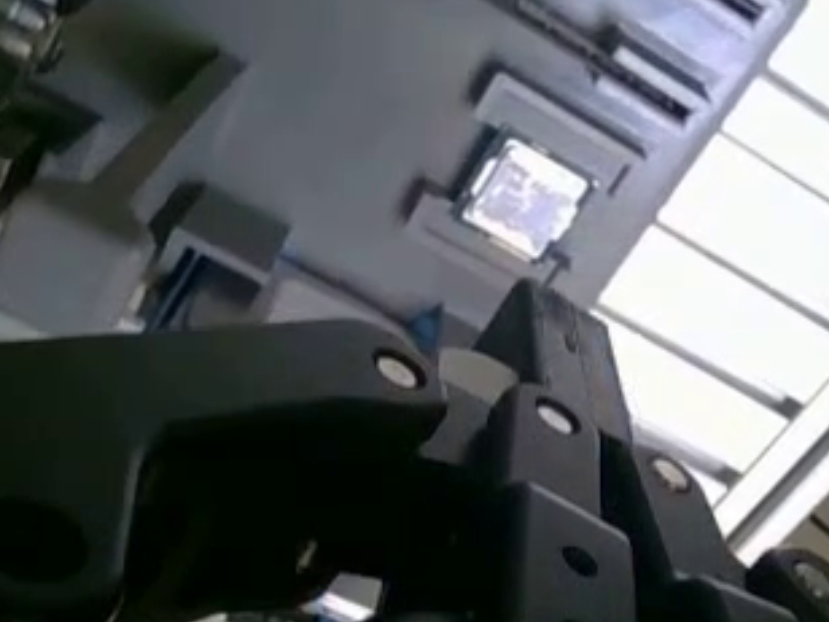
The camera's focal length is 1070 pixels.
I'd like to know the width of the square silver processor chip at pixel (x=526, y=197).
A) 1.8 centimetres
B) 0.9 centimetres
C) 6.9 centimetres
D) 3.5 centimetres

D

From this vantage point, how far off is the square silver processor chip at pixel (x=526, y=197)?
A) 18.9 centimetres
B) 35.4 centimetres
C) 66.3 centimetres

B

